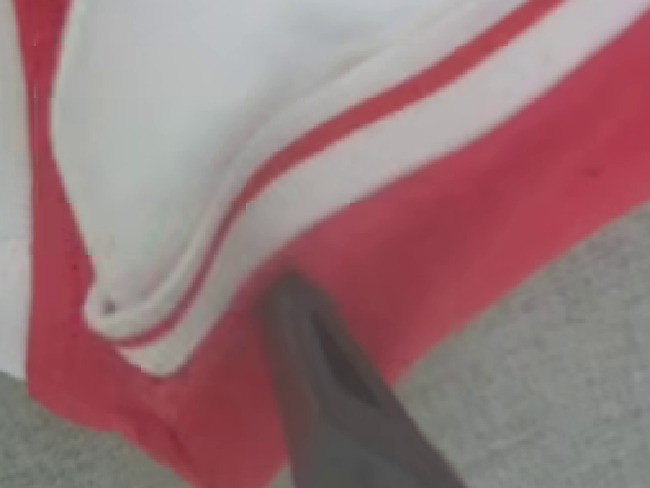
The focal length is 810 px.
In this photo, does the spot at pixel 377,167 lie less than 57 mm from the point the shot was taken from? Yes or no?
No
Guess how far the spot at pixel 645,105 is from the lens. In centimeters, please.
12 cm
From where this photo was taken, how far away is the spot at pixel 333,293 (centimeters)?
11 cm
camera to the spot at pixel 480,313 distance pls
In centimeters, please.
12 cm
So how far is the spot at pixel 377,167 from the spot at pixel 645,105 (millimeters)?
38 mm
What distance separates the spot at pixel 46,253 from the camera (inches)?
4 in
